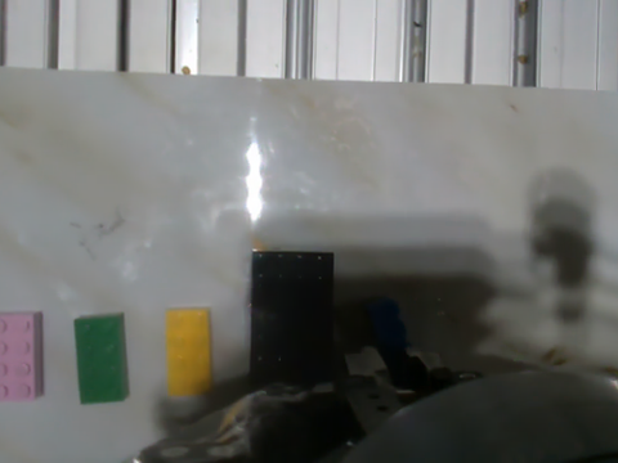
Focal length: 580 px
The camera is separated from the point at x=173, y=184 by 0.226 m.
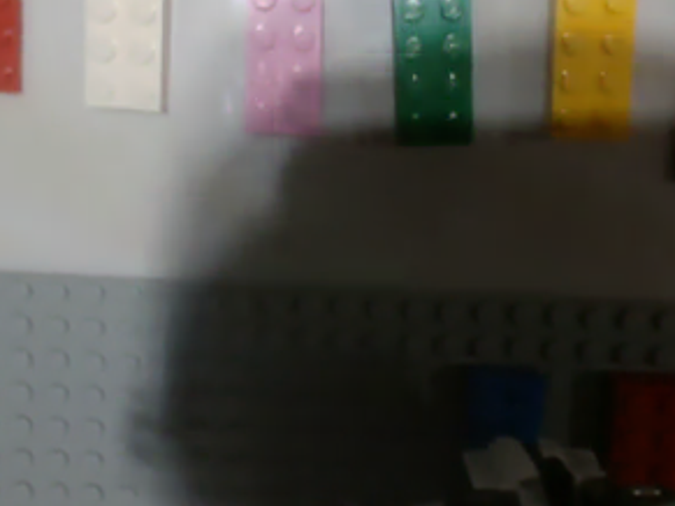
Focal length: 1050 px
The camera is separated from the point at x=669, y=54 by 0.222 m.
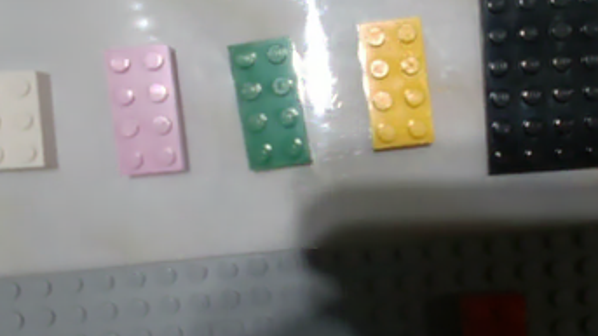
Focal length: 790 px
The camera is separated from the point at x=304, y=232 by 0.208 m.
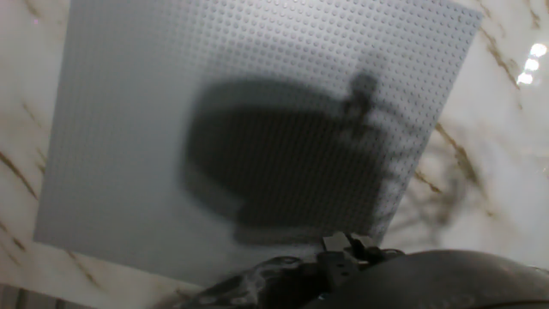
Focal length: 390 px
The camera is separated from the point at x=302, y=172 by 0.426 m.
